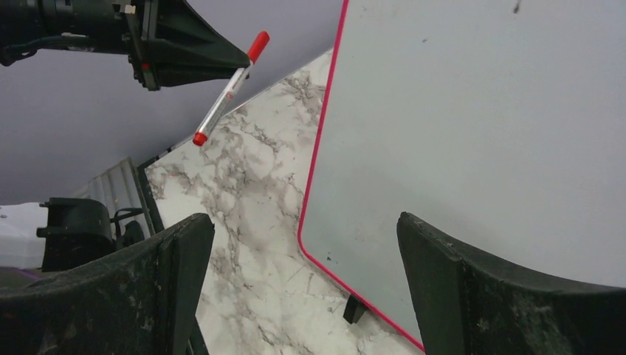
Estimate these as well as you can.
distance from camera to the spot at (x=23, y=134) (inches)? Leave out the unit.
21.6
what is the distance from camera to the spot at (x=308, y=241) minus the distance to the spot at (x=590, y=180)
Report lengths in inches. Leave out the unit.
7.5
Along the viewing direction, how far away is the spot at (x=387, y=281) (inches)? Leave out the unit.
12.1
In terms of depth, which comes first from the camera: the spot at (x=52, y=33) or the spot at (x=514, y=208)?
spot at (x=514, y=208)
